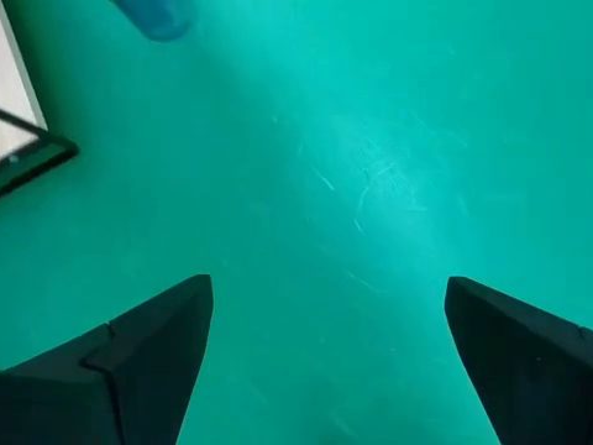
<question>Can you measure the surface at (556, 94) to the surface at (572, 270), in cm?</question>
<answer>13.0 cm</answer>
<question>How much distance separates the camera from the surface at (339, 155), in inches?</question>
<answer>12.5 in</answer>
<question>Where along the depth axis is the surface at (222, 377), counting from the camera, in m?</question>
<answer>0.300 m</answer>
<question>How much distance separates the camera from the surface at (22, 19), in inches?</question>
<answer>15.8 in</answer>
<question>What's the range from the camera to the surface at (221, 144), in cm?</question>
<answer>33.7 cm</answer>
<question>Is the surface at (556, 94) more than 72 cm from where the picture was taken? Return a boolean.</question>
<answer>false</answer>
